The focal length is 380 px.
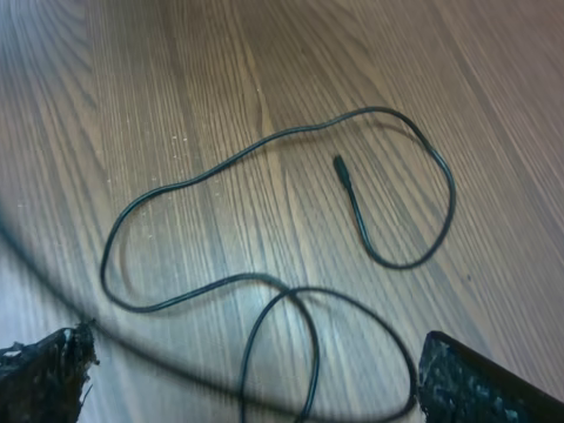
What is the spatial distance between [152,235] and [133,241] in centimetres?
1.7

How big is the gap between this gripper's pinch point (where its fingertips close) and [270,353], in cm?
22.6

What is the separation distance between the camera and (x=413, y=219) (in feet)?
1.135

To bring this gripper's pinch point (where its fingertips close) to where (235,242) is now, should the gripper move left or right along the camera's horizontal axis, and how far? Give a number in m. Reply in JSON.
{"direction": "left", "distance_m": 0.035}

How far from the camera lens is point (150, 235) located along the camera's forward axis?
13.13 inches

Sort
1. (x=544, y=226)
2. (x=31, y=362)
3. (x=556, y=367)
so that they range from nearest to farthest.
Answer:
(x=31, y=362) → (x=556, y=367) → (x=544, y=226)

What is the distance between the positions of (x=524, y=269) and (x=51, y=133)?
45.5 cm

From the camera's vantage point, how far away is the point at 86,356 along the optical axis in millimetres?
90

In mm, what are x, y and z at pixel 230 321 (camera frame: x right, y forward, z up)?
(-42, 313, -91)

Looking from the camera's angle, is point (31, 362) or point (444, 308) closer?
point (31, 362)

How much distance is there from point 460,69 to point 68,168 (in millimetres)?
404

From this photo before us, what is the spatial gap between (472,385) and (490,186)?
1.072 ft

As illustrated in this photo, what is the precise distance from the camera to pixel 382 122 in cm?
37.7

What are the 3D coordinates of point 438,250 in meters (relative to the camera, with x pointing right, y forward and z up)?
(0.135, 0.337, -0.034)

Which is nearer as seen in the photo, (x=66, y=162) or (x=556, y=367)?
(x=556, y=367)

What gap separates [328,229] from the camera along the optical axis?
340mm

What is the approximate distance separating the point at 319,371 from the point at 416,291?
0.105 m

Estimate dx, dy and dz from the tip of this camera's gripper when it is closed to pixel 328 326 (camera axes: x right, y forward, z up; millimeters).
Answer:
(43, 219, -59)

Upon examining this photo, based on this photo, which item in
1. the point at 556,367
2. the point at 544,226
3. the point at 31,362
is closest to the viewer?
the point at 31,362

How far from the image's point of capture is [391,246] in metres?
0.338

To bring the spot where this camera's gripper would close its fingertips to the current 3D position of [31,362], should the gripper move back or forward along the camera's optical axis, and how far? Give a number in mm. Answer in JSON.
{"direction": "back", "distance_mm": 26}

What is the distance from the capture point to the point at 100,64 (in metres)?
0.392

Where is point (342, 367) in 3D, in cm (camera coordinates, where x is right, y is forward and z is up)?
(4.7, 30.5, -12.3)

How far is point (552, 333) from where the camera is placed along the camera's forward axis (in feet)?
1.046

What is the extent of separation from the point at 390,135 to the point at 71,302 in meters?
0.326

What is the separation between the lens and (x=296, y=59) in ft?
1.309

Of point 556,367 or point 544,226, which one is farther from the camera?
point 544,226
